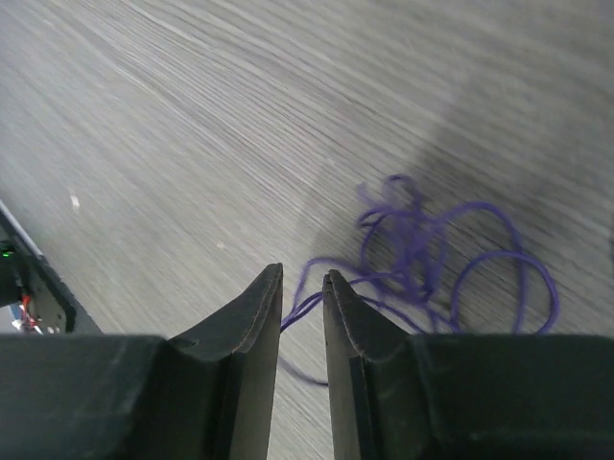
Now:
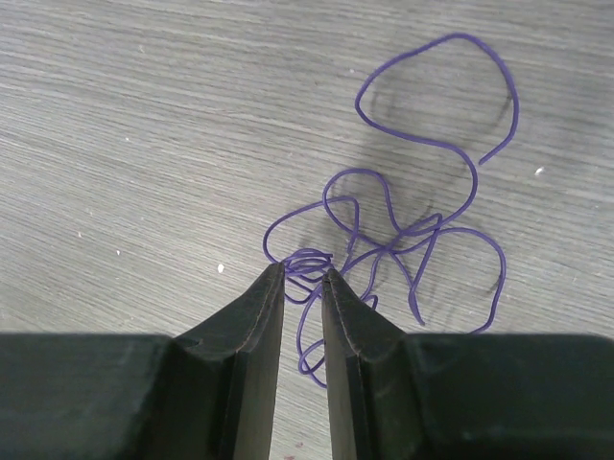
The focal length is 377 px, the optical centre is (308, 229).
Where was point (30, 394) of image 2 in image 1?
on the gripper
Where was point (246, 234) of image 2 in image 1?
hidden
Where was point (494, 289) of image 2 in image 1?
out of view
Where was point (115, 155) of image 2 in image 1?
[303, 175]
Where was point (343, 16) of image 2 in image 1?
out of view
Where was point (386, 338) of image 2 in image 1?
on the gripper
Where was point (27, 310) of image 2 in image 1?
[137, 288]
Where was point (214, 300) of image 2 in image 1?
hidden
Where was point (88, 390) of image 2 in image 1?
on the gripper
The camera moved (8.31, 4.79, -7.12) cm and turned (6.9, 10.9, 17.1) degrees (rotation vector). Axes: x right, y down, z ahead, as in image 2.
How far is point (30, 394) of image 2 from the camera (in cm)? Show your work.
In image 1: it moves with the camera, so can't triangulate
Depth by eye ≈ 3.1 cm
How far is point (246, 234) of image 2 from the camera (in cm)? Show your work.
In image 1: hidden, so can't triangulate
Depth by eye ≈ 21.5 cm
